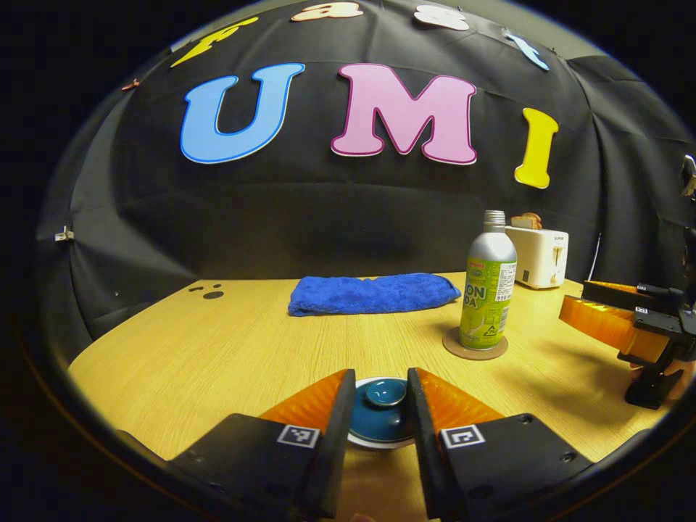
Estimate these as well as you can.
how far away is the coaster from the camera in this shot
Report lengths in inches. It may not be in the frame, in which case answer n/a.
9.1 inches.

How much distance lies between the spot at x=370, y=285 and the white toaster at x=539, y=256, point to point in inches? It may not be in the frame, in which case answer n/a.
16.5 inches.

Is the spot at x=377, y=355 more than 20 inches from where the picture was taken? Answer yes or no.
No.

